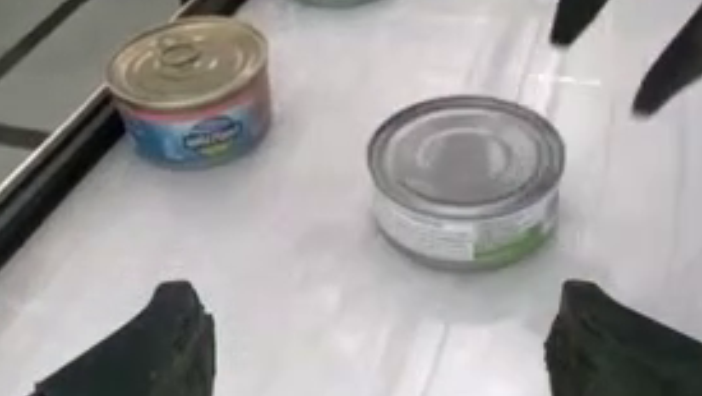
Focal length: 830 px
<question>Say the depth of the spot at pixel (80, 192).
A: 0.267 m
B: 0.425 m
C: 0.675 m
D: 1.073 m</question>
<answer>B: 0.425 m</answer>
<question>Please report the distance between the lens and the spot at pixel (590, 274).
A: 0.358 m
B: 2.668 m
C: 0.699 m
D: 1.366 m</question>
<answer>A: 0.358 m</answer>
<question>Depth of the spot at pixel (330, 72) from the viewer?
A: 0.287 m
B: 0.492 m
C: 0.845 m</question>
<answer>B: 0.492 m</answer>
<question>How far away from the viewer does the spot at pixel (353, 100) sit?
A: 0.822 m
B: 0.470 m</question>
<answer>B: 0.470 m</answer>
<question>If I'm looking through this camera, how far away is the spot at pixel (172, 136)?
A: 1.120 m
B: 0.415 m
C: 0.682 m
D: 1.839 m</question>
<answer>B: 0.415 m</answer>
<question>how far between the spot at pixel (353, 100) and the spot at pixel (590, 274)
A: 0.275 m
B: 0.174 m</question>
<answer>B: 0.174 m</answer>
